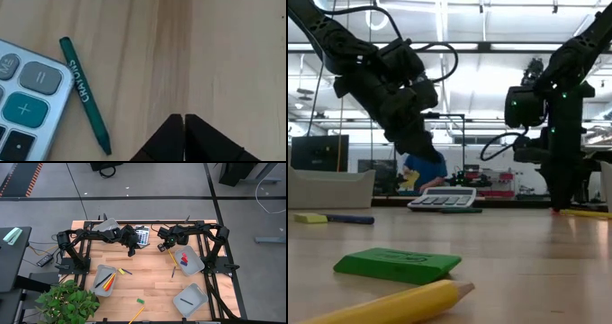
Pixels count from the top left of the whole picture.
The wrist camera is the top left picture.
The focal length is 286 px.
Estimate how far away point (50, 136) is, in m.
0.170
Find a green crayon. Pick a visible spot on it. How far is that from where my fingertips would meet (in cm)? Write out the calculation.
Where the fingertips would meet: pixel (188, 130), depth: about 11.0 cm
Green crayon: pixel (85, 94), depth: about 18.7 cm
Forward = object depth - fingertip depth = 18.7 - 11.0 = 7.7 cm
Right of the fingertips: about -6.0 cm
Down from the fingertips: about -1.0 cm
Distance = sqrt(forward^2 + right^2 + down^2) = sqrt(7.7^2 + (-6.0)^2 + (-1.0)^2) = 9.8 cm
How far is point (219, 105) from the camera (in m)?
0.207
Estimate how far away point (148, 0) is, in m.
0.234
